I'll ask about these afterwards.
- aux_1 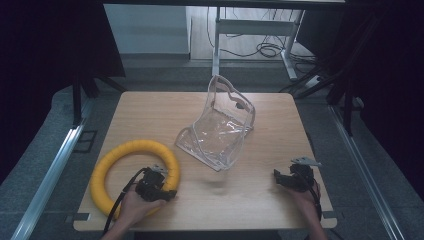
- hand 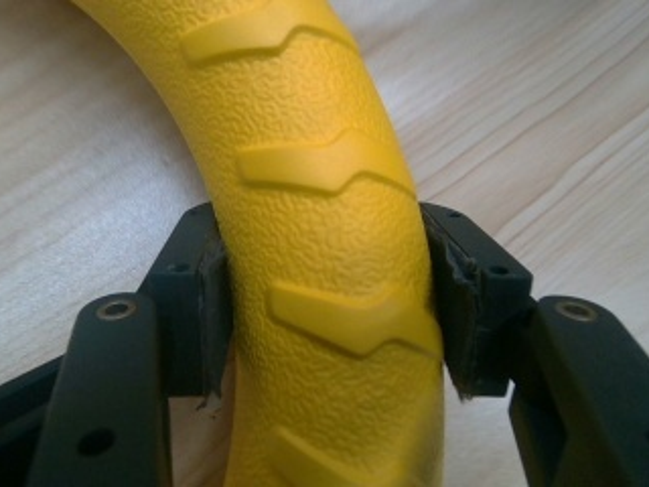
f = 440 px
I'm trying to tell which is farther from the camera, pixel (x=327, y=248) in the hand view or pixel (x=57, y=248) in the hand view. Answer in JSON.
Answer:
{"estimate": "pixel (x=57, y=248) in the hand view"}
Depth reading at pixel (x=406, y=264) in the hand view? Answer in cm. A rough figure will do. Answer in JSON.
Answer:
{"estimate_cm": 8}
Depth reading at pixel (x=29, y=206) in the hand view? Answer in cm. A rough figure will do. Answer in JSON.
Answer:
{"estimate_cm": 11}
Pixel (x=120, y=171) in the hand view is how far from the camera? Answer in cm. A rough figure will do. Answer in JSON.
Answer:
{"estimate_cm": 11}
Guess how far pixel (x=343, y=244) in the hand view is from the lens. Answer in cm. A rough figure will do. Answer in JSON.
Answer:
{"estimate_cm": 7}
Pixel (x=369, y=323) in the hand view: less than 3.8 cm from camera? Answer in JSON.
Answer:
{"estimate": false}
